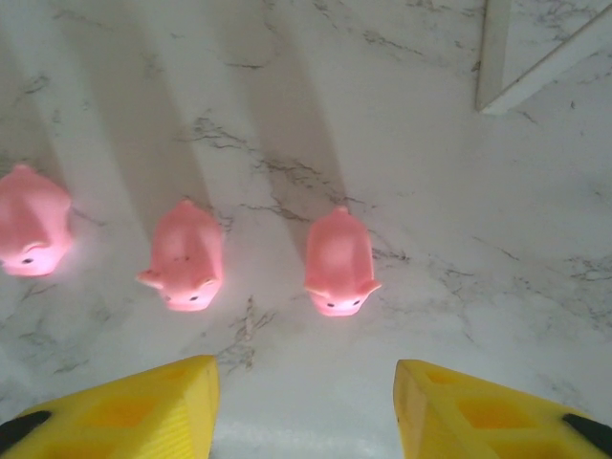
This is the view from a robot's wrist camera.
If image x increased to the left instead, would the x of the pink pig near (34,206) minus the x of the pink toy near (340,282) be positive or negative?
positive
If someone pokes the right side of the pink pig from the camera's perspective, does it slide closer or farther with respect to the pink toy?
farther
Working up from the photo's lower edge, would the pink pig be met sooner than the pink toy?
no
